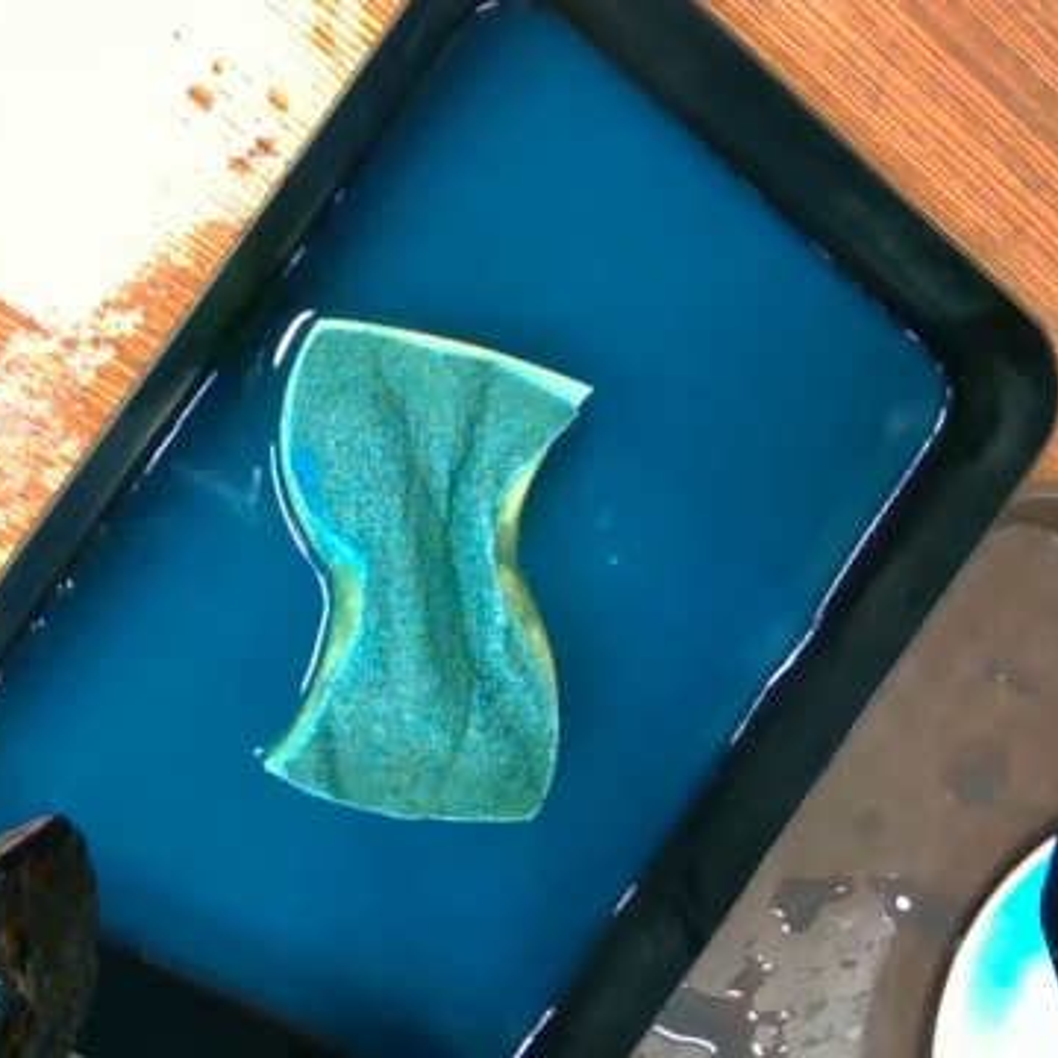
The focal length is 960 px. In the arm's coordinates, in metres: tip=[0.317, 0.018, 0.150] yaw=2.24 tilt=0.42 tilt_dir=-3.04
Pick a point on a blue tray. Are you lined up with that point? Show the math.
Blue tray: pixel (747, 442)
Going straight down, the gripper lands at: (435, 617)
Offset right in the picture ≈ 0.088 m
Offset up in the picture ≈ 0.040 m
Picture right, in the arm's axes = (cos(yaw), sin(yaw)) = (cos(2.24), sin(2.24)) = (-0.620, 0.784)
Picture up, in the arm's axes = (-sin(yaw), cos(yaw)) = (-0.784, -0.620)
Move = offset right × picture right + offset up × picture up = 0.088 × (-0.620, 0.784) + 0.040 × (-0.784, -0.620) = (-0.086, 0.044) m
Target = tip + move = (0.317, 0.018) + (-0.086, 0.044) = (0.231, 0.062) m
Distance to move = √((-0.086)² + 0.044²) = 0.097 m
Lined up (within 0.02 m)? 0.097 ≥ 0.02, so no
